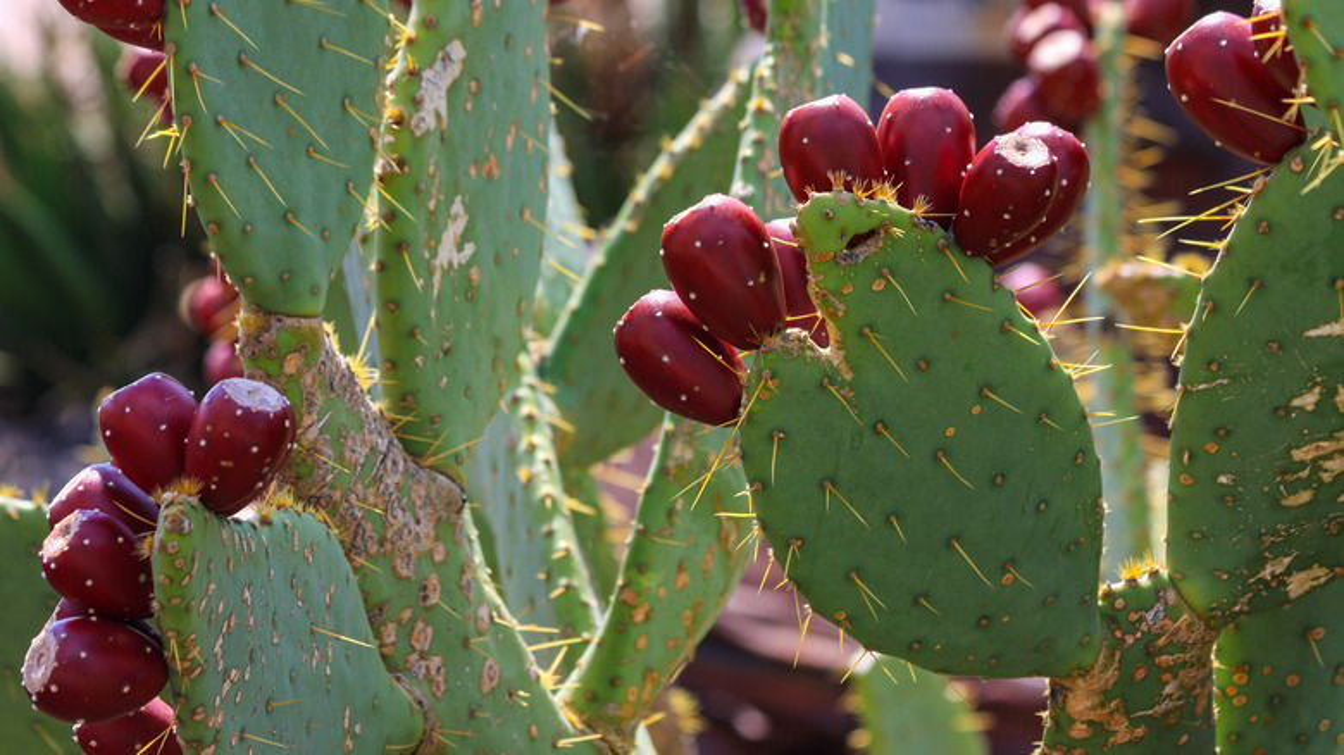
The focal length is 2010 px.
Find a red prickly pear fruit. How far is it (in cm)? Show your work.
Pixel: (726, 269)
Edges: (693, 205), (762, 340)
Apparent span = √((762 − 693)² + (340 − 205)²) = 152 px
Real span ≈ 5.4 cm
Distance from the camera = focal length × real span ÷ apparent span = 2010 × 5.4 ÷ 152 = 71.4 cm
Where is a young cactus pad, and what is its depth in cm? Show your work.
Pixel: (927, 457)
Edges: (824, 195), (1010, 674)
Apparent span = √((1010 − 824)² + (674 − 195)²) = 514 px
Real span ≈ 19.7 cm
Distance from the camera = focal length × real span ÷ apparent span = 2010 × 19.7 ÷ 514 = 77.0 cm
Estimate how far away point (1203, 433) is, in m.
0.798
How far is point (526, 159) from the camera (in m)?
0.968
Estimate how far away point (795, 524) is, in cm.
77.1
